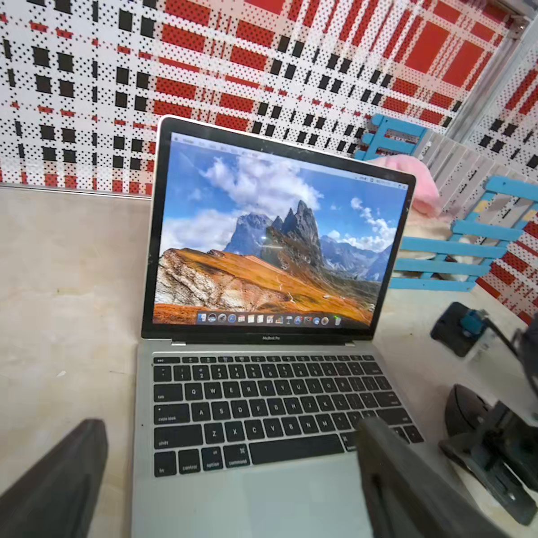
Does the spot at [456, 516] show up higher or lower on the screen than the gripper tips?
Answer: lower
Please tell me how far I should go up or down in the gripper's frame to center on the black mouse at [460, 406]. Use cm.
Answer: down: 20.7 cm
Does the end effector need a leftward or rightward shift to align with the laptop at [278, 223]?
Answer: right
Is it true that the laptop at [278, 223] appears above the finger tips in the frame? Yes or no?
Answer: yes
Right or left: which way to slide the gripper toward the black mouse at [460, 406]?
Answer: right
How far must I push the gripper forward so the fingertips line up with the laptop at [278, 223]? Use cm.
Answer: 24.2 cm
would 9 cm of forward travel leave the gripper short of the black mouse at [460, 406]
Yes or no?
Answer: yes
